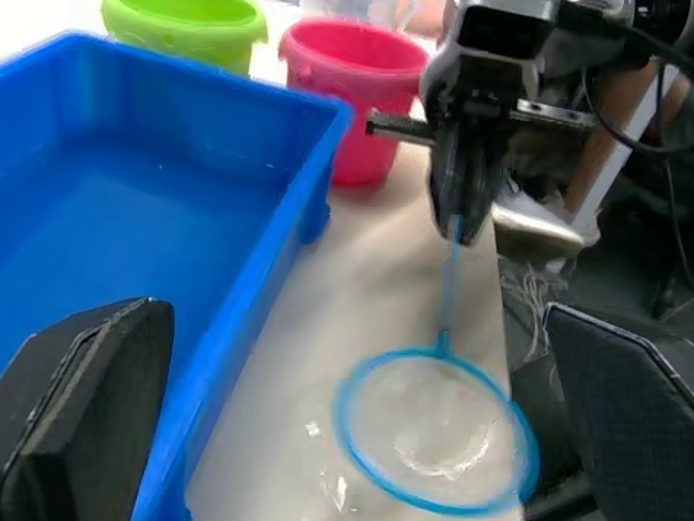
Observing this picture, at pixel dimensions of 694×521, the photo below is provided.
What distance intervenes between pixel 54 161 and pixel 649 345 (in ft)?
1.255

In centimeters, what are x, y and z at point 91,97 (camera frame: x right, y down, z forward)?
(-17.1, -10.9, 38.7)

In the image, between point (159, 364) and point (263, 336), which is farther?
point (263, 336)

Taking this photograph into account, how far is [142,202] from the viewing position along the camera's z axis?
1.192 ft

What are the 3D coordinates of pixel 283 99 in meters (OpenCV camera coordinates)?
(-0.041, -0.104, 0.377)

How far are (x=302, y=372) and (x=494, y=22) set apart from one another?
0.191 metres

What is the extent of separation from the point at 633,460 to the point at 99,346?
0.222 ft

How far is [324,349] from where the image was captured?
30.3cm

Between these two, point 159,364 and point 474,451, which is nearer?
point 159,364

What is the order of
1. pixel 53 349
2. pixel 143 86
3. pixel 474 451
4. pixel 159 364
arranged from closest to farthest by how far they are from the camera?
pixel 53 349
pixel 159 364
pixel 474 451
pixel 143 86

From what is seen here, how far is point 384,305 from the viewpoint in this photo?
340 mm

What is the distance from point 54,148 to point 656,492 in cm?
39.8

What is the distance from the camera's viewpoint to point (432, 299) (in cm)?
35.3

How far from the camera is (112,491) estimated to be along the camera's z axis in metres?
0.068

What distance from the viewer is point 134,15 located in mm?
398

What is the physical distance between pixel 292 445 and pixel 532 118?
20.9cm

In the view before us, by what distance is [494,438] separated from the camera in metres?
0.276

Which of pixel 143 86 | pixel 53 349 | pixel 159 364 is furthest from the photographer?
pixel 143 86

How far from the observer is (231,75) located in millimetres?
382

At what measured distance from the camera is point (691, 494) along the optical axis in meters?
0.061

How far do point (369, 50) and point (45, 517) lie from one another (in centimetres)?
46.0

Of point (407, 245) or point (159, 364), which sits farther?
point (407, 245)

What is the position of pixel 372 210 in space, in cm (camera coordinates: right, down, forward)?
(1.9, -3.6, 41.9)
